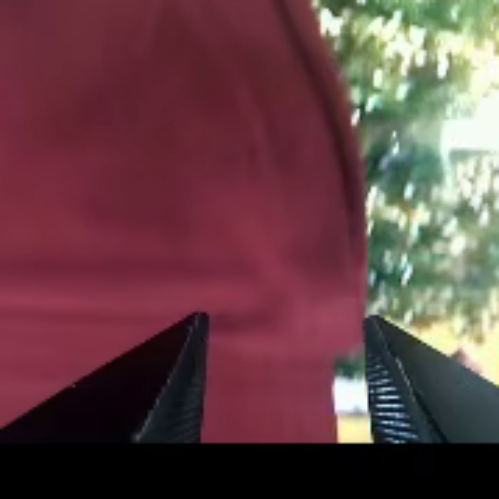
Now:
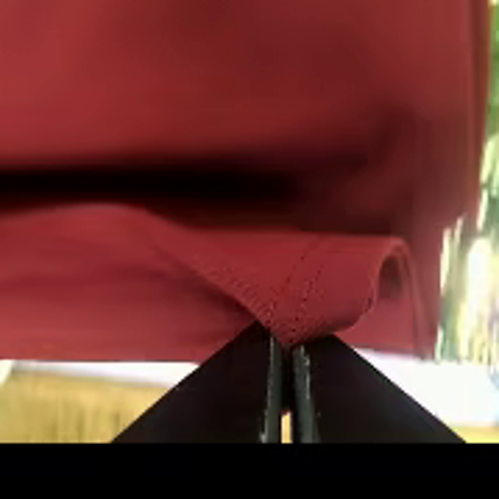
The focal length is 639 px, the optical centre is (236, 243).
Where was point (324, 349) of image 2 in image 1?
on the gripper
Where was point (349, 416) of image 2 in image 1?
on the gripper
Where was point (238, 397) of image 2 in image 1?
on the gripper
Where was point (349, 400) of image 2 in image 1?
on the gripper
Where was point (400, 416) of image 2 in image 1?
on the gripper
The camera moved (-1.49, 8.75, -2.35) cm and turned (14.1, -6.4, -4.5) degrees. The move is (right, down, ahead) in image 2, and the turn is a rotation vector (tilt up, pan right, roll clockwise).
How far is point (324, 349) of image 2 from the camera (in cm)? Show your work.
In image 1: it moves with the camera, so can't triangulate
Depth by eye ≈ 14.4 cm
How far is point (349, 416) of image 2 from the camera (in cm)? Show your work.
In image 1: it moves with the camera, so can't triangulate
Depth by eye ≈ 11.2 cm
